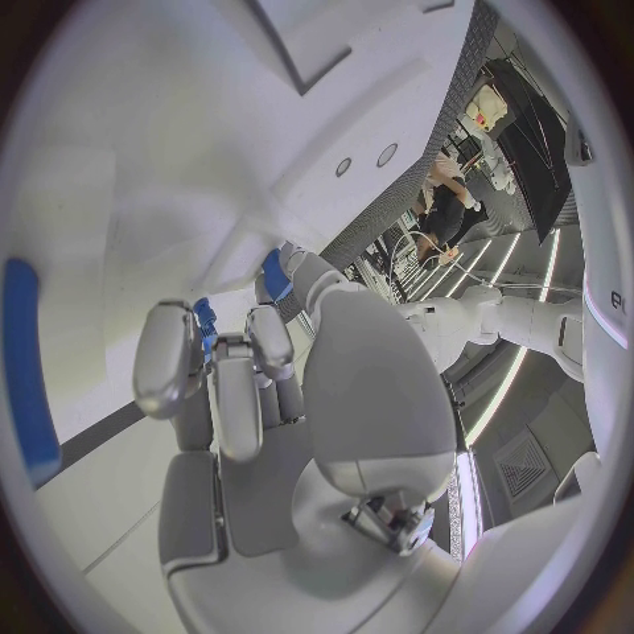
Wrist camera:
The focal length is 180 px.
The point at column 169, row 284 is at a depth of 7.8 cm.
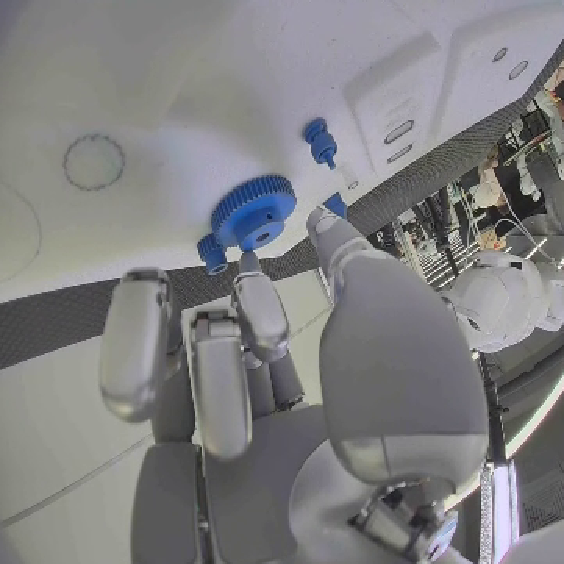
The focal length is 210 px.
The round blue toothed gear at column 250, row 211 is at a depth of 12.6 cm.
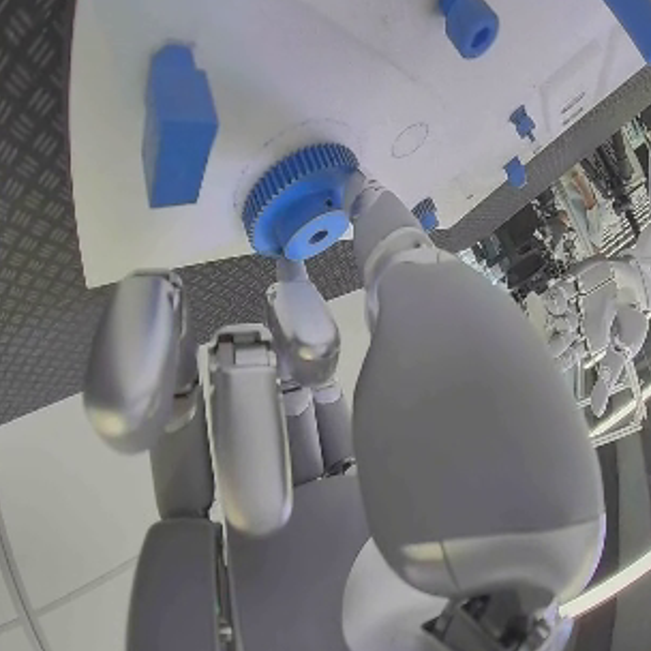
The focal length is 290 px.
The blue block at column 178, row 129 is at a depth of 4.7 cm.
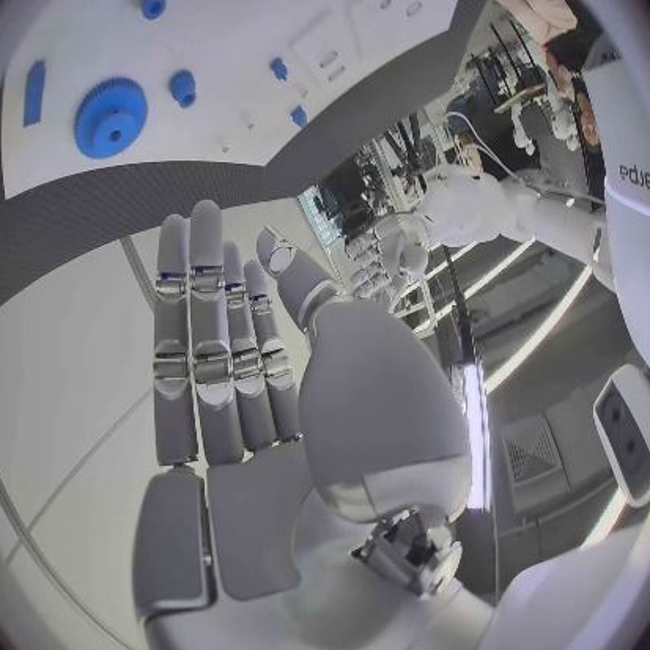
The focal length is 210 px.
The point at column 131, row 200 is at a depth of 18.2 cm.
